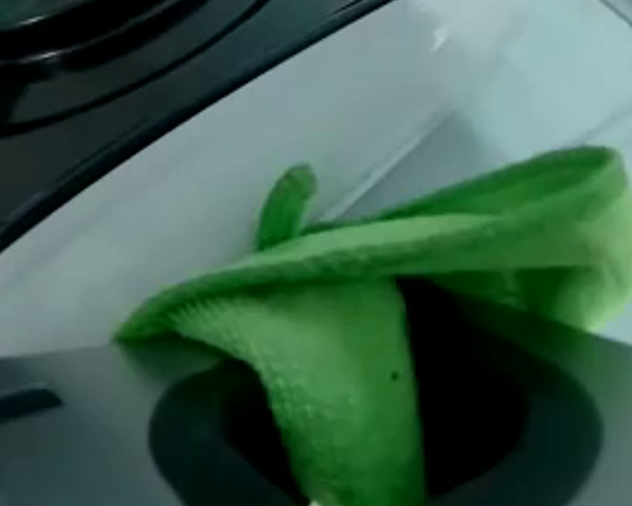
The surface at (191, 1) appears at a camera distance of 0.087 meters.
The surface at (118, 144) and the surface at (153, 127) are 0.009 meters apart.
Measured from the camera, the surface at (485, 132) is 0.178 meters away.
